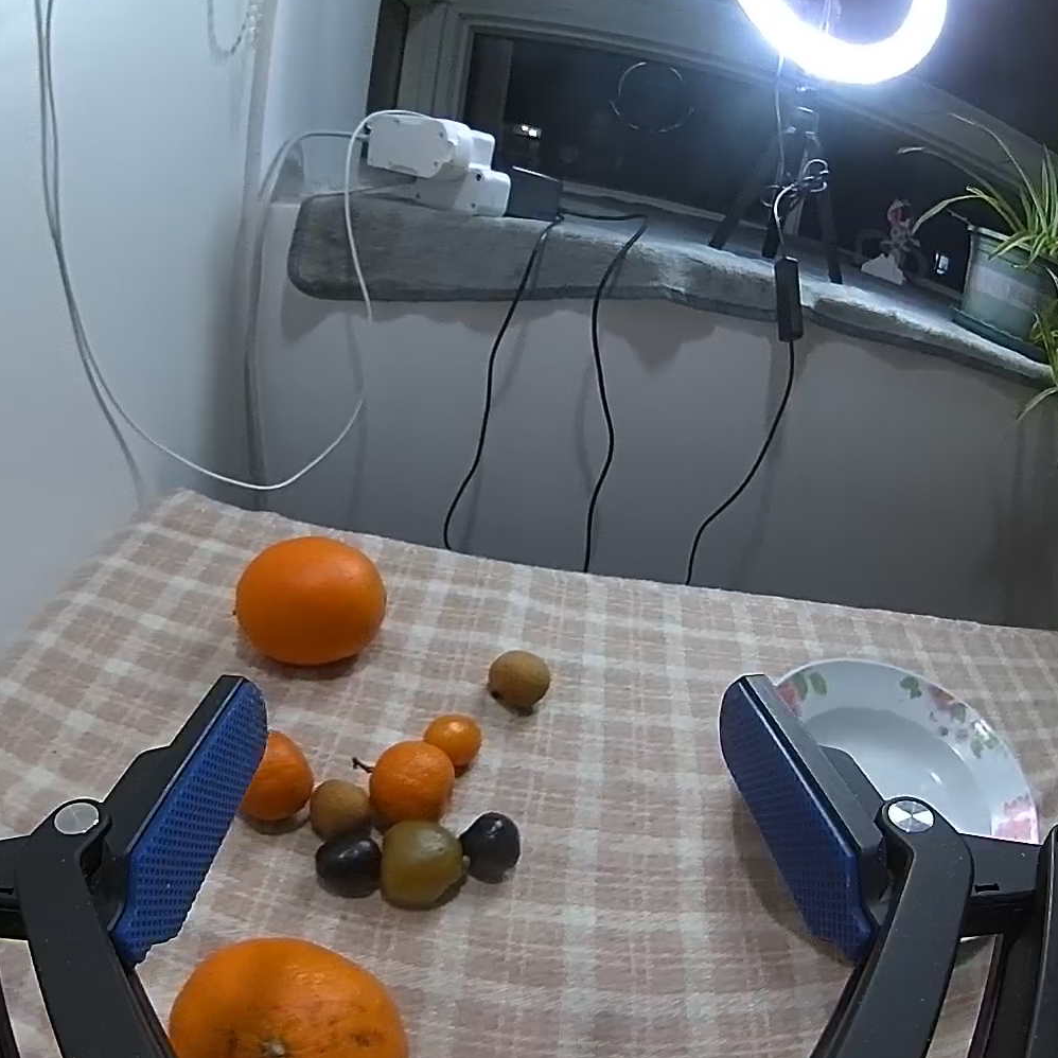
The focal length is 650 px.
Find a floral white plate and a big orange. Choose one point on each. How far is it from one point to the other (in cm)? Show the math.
Floral white plate: pixel (909, 730), depth ≈ 29.9 cm
Big orange: pixel (307, 602), depth ≈ 29.9 cm
Difference across the image ≈ 33.3 cm
Depth difference = 29.9 - 29.9 = 0.0 cm
Total distance = √(difference across the image² + depth difference²) = √(33.3² + 0.0²) = 33.3 cm
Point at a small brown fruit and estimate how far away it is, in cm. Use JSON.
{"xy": [519, 679], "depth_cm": 31.1}
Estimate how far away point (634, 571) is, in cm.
63.8
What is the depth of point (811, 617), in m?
0.409
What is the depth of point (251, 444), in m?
0.606
